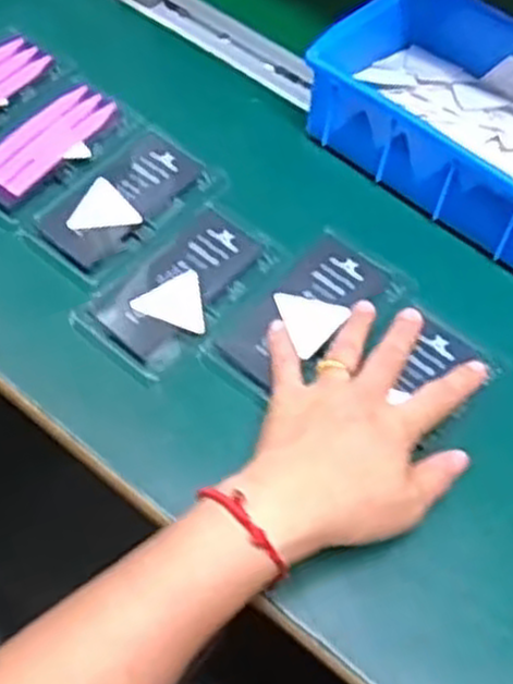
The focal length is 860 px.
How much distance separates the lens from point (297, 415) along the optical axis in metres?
0.462

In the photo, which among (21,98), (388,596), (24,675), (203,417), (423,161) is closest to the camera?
(24,675)

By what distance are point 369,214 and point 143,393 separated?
0.194 metres

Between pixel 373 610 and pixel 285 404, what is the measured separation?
11.9cm

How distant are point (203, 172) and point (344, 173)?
96mm

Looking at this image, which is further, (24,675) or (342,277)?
(342,277)

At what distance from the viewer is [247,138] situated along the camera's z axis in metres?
0.615

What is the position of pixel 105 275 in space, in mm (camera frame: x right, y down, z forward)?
(-96, -42, 547)

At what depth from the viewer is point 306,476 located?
42.5 centimetres

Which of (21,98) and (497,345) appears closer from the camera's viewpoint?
(497,345)

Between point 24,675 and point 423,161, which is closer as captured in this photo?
point 24,675

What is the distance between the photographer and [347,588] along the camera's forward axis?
1.491 feet

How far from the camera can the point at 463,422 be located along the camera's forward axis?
1.650ft

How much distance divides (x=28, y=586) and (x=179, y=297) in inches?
34.41

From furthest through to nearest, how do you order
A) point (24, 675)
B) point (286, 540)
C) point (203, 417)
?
point (203, 417) → point (286, 540) → point (24, 675)

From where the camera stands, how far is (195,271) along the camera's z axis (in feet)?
1.795

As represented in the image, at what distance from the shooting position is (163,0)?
0.705 metres

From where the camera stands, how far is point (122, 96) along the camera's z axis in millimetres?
645

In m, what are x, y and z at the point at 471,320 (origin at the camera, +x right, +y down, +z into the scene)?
(0.131, -0.012, 0.543)

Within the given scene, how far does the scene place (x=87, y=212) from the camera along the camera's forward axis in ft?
1.873

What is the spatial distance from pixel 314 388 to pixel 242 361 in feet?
0.194

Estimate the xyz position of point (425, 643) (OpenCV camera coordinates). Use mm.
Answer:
(88, 157, 445)

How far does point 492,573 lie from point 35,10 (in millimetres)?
538
